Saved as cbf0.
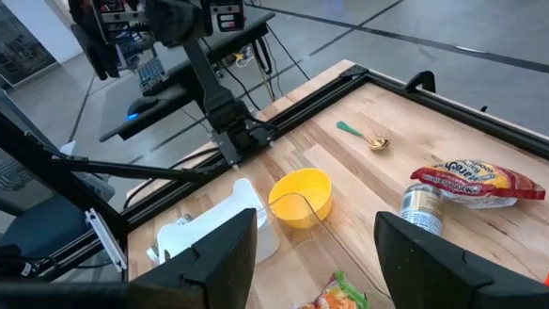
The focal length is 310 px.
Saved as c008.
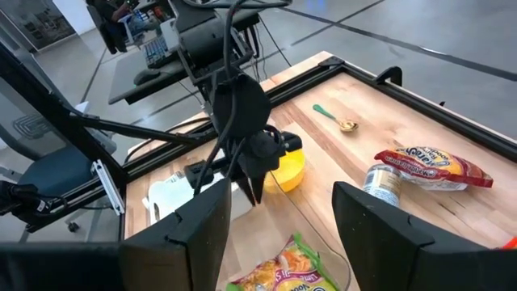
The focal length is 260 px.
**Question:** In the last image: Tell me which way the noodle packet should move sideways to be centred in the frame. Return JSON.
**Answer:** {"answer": "left"}

